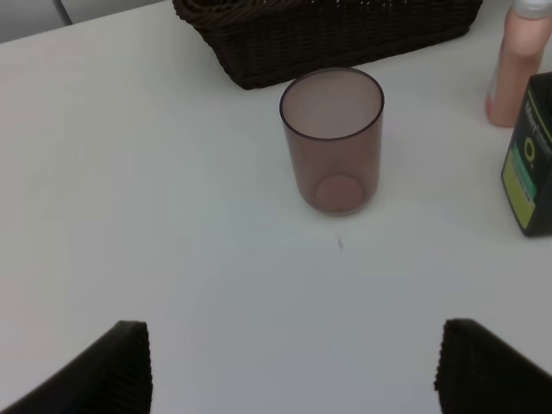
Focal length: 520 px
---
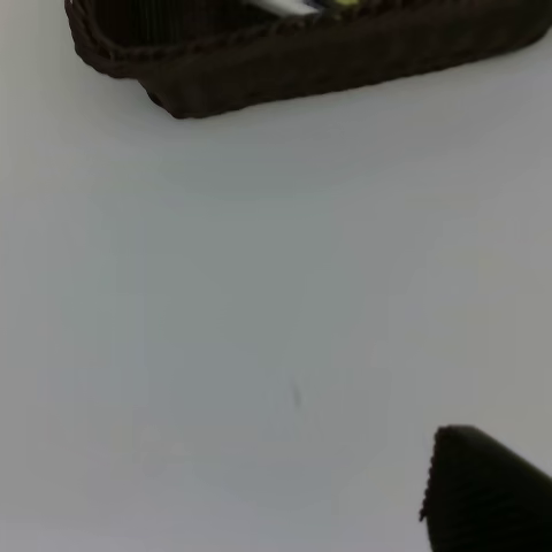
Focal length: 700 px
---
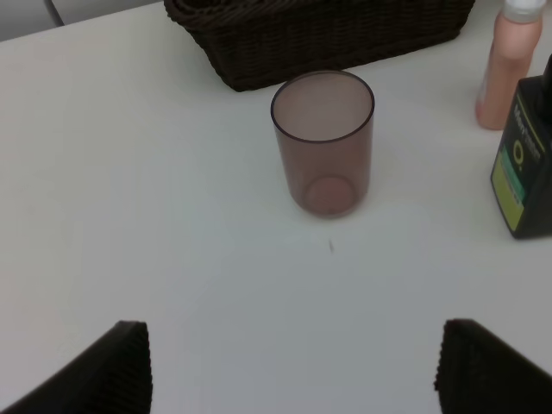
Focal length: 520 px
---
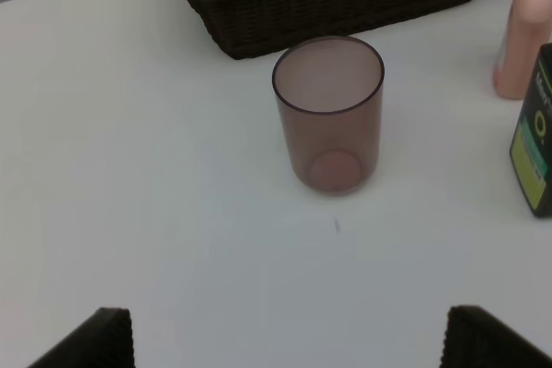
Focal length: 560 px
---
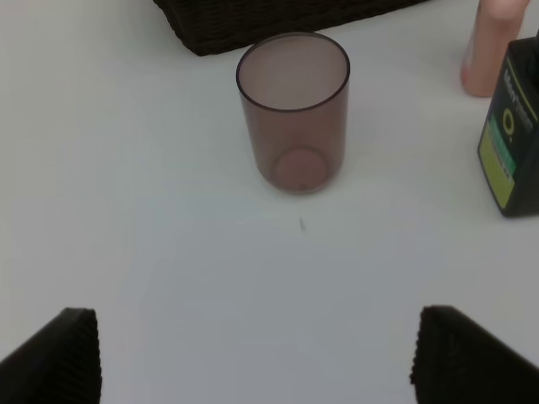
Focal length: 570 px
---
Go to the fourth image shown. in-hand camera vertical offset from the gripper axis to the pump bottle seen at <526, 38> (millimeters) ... 19 up
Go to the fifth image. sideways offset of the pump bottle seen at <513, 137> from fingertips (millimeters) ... 150 to the right
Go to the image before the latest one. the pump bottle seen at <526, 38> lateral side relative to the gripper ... right
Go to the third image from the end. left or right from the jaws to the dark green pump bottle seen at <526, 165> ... right
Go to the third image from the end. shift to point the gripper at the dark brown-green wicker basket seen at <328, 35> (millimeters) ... 40 to the right / 37 up
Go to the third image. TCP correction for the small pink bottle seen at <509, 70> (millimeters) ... 164 to the right / 19 up
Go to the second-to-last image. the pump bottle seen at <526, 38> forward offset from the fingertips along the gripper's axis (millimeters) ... 293
